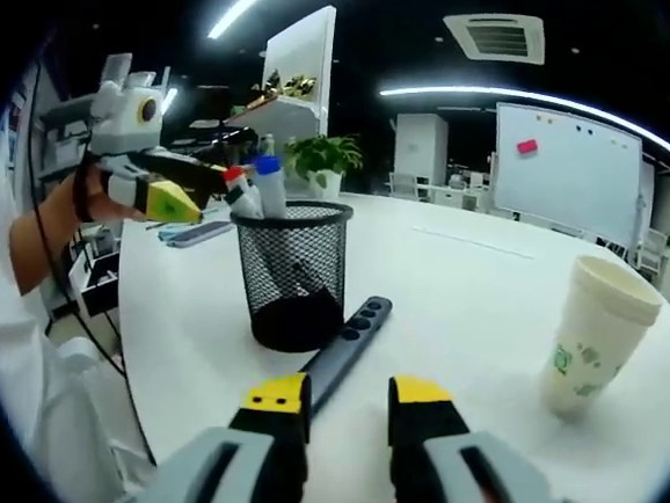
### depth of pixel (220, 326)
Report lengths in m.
0.193m

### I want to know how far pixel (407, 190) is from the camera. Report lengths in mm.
3333mm

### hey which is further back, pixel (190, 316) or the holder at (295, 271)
Pixel (190, 316)

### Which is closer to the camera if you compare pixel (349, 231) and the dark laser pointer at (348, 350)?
The dark laser pointer at (348, 350)

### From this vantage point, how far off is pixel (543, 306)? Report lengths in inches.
8.3in

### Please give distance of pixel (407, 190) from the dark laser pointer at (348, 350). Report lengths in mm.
3472mm

